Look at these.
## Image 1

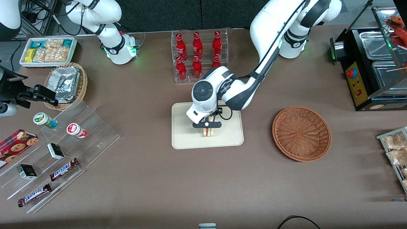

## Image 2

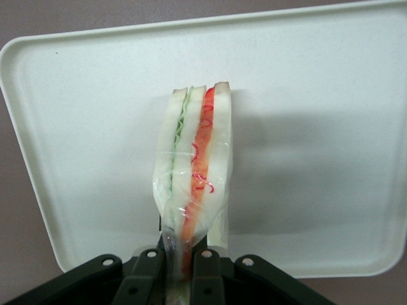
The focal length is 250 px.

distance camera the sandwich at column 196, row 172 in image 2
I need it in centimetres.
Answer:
14.4 centimeters.
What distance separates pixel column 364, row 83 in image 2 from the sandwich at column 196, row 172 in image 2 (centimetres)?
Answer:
17.7 centimeters.
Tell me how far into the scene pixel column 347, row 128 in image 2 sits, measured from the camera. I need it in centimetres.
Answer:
22.7 centimeters.
